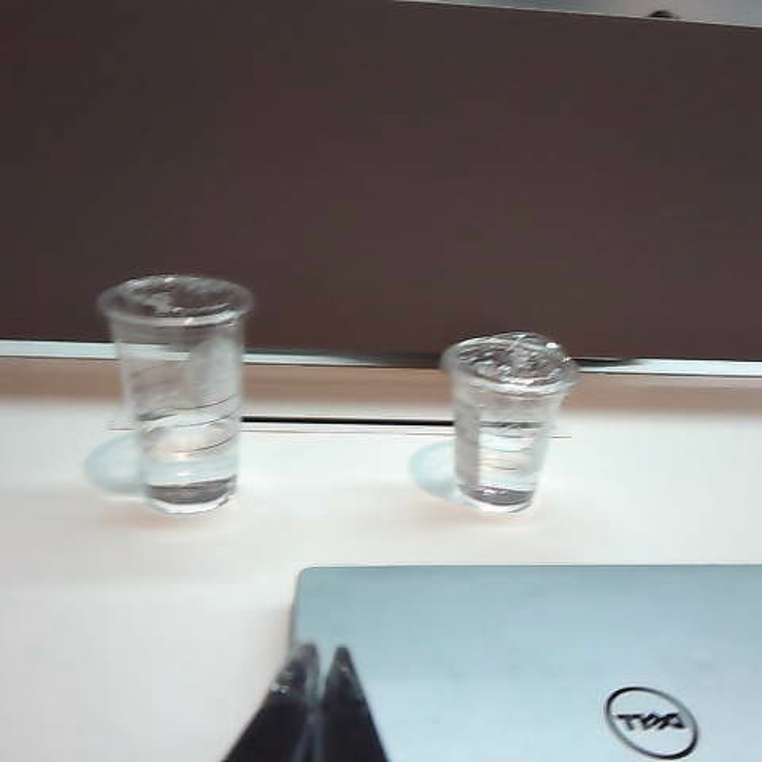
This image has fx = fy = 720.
The fingertips would draw level with the laptop located at (540, 651) after a forward move of 0.192 meters.
Compared with the fingertips, the laptop located at (540, 651) sits off to the side by 0.082 meters right.
